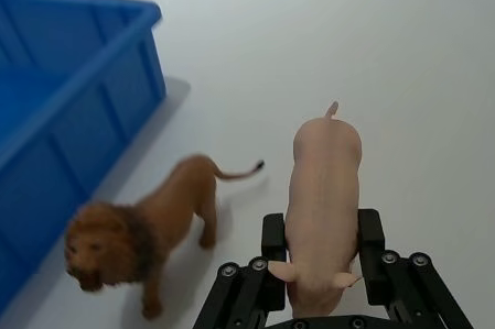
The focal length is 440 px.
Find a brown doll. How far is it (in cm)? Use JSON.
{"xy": [139, 238], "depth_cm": 17.1}
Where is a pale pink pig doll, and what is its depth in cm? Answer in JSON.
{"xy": [324, 181], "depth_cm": 16.6}
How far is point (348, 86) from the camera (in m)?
0.340
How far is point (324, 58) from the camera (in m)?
0.368
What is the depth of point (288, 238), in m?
0.160
